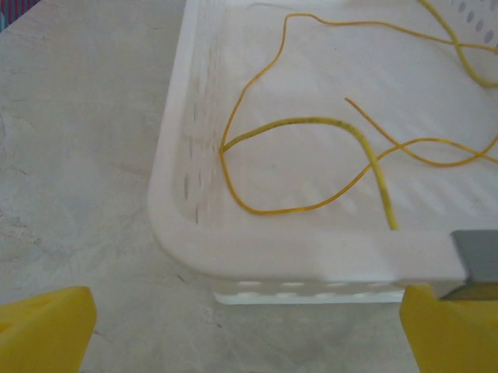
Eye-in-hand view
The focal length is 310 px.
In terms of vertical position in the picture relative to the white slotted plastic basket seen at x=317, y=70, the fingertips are further down.
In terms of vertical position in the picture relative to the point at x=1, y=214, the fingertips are further down.
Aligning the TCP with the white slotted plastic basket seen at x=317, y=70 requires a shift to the right.
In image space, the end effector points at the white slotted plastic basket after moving up.
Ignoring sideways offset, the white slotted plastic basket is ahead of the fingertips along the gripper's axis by 17.7cm.
